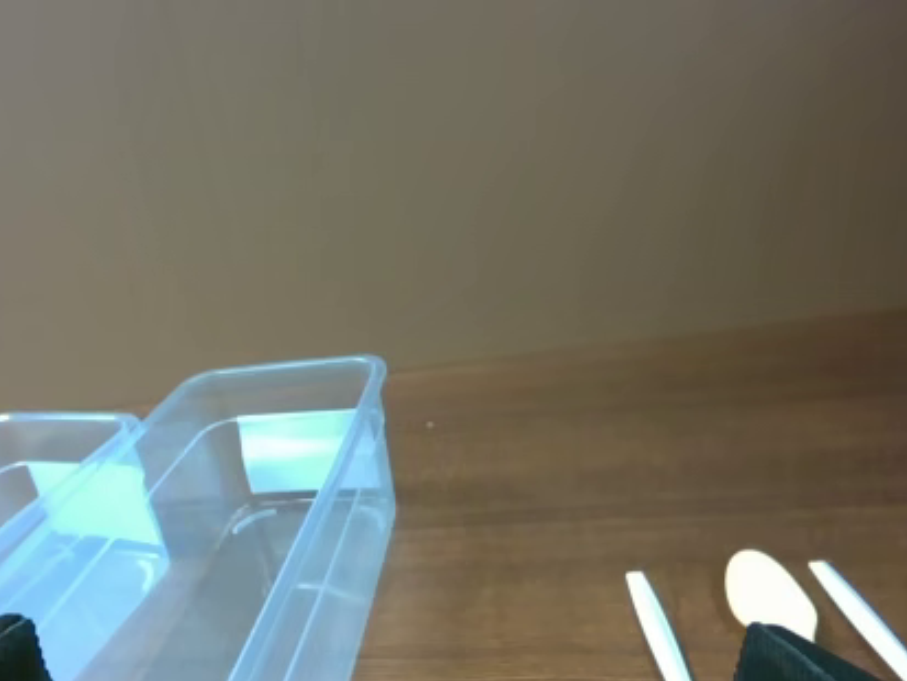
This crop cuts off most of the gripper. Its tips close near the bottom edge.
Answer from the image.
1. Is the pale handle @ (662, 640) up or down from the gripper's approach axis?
down
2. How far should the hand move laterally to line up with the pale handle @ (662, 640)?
right by 12.2 centimeters
